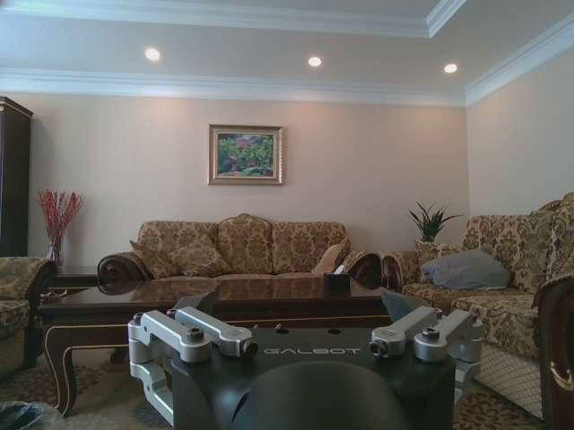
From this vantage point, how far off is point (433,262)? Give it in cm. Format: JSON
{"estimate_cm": 228.2}
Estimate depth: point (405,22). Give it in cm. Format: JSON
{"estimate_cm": 292.3}
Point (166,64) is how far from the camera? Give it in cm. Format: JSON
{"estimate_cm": 340.9}
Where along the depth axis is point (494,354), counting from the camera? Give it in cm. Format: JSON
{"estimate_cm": 164.2}
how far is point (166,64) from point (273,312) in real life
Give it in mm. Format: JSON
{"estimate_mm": 2855}
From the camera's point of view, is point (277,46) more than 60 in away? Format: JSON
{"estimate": true}
